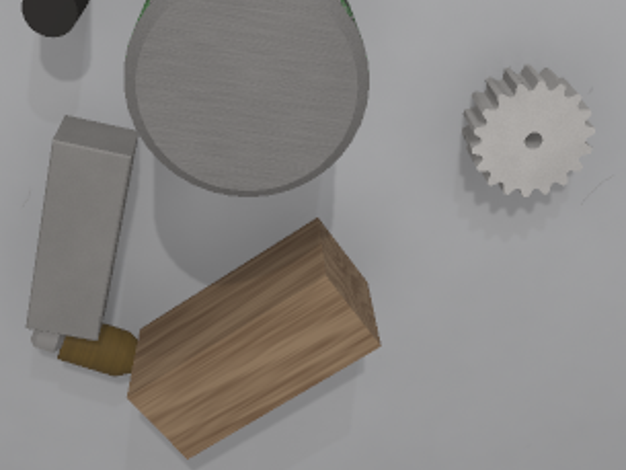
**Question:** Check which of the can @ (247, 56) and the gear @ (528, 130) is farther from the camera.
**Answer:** the gear

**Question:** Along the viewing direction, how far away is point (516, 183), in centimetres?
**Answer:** approx. 39.8 centimetres

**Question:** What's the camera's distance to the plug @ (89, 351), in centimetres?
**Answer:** approx. 42.5 centimetres

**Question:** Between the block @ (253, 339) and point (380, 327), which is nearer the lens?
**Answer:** the block @ (253, 339)

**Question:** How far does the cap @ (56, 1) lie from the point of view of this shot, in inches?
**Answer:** approx. 13.5 inches

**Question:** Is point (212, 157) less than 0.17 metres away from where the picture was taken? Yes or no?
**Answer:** no

